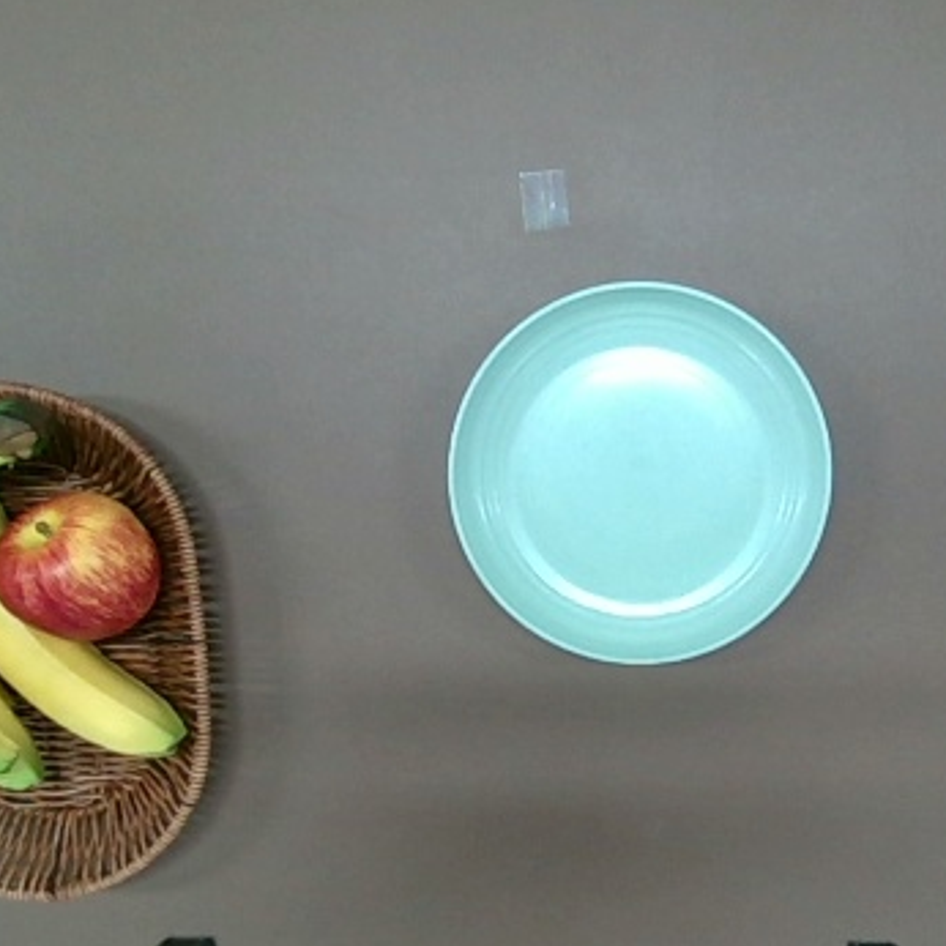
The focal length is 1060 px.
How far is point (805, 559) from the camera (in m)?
0.550
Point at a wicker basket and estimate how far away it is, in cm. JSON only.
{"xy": [75, 840], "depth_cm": 58.8}
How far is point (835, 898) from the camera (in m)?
0.594
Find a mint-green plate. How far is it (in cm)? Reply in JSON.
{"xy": [643, 471], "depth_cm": 56.8}
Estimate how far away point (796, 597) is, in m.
0.577
